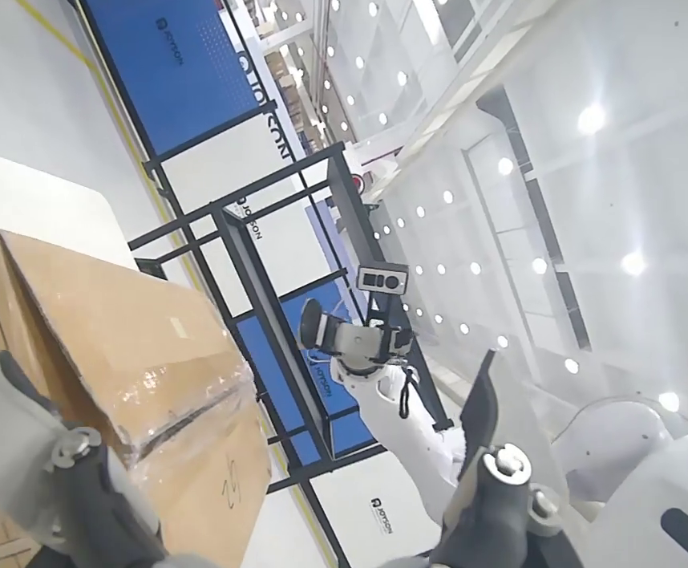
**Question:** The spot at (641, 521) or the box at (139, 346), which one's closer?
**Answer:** box at (139, 346)

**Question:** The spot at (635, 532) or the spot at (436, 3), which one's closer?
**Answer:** spot at (635, 532)

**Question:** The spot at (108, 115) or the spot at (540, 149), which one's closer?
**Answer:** spot at (108, 115)

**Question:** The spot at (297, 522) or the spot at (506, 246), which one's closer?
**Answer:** spot at (297, 522)

